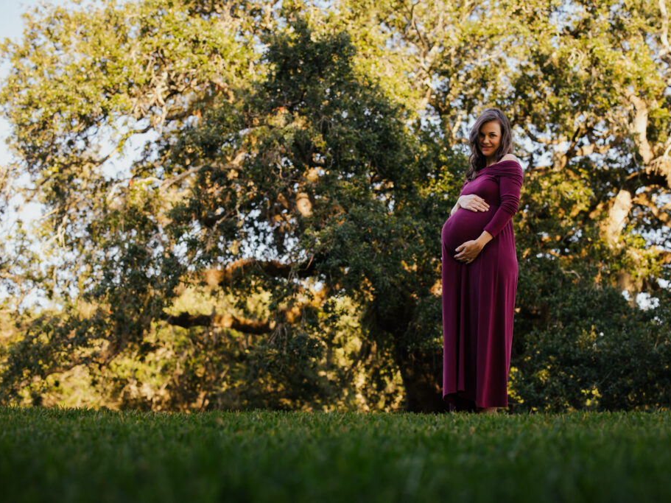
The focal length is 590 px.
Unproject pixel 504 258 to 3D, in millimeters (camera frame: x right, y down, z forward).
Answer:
(1143, 50, 3937)

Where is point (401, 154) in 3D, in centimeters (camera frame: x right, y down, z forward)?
(101, -150, 902)

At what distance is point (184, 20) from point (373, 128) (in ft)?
12.8

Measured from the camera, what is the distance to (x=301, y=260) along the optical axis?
8.22 metres

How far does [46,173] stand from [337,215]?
16.1ft

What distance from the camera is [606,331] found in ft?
27.2

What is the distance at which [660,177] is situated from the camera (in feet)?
37.0

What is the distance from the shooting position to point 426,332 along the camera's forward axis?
971 centimetres

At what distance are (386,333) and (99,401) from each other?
7024 mm

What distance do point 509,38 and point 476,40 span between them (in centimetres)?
65

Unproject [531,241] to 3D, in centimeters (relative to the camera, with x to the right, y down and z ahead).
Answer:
(357, -19, 1061)

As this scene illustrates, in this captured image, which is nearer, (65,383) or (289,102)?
(289,102)

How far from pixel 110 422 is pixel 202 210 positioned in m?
6.71

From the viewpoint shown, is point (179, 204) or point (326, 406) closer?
point (179, 204)

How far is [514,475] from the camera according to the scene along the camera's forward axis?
4.68 feet

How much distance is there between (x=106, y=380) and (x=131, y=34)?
261 inches

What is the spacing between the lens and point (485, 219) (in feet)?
13.3

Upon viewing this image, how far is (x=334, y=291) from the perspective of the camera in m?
8.50

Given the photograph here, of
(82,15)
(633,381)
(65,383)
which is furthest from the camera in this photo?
(65,383)

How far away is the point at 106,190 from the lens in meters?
9.93

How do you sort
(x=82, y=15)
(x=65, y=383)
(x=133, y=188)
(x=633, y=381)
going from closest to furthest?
(x=633, y=381)
(x=133, y=188)
(x=82, y=15)
(x=65, y=383)

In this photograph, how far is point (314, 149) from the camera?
9.25 m

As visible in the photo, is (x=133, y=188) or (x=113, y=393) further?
(x=113, y=393)
